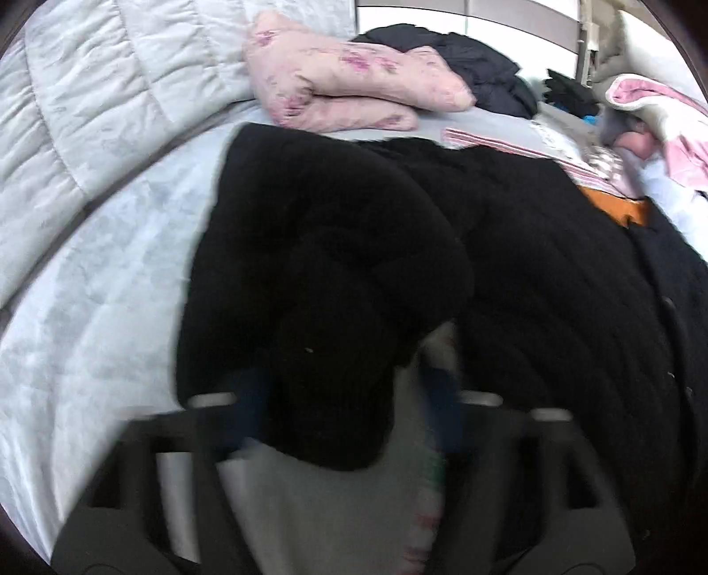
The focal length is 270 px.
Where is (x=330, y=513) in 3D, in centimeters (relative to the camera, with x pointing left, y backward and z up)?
(0.5, -8.0, -9.3)

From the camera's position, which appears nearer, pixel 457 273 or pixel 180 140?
pixel 457 273

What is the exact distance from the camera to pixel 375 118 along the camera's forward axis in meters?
0.312

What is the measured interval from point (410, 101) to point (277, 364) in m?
0.366

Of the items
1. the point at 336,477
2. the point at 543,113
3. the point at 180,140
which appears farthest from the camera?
the point at 543,113

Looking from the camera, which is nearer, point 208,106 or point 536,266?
point 536,266

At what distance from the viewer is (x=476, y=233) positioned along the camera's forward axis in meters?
0.143

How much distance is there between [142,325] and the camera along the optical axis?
133 mm

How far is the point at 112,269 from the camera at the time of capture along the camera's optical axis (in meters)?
0.165

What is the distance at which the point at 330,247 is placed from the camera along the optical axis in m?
0.101

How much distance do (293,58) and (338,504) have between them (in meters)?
0.419

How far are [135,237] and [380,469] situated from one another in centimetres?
25.2

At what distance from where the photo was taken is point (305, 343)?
9.4 centimetres

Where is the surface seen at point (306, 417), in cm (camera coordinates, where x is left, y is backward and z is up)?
(1.4, -9.2, -5.0)

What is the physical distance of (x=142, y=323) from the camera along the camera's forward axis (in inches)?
5.28

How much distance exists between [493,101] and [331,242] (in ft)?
1.989

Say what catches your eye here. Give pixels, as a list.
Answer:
- pale grey quilted bedspread (97, 274)

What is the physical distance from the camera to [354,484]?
8.9cm
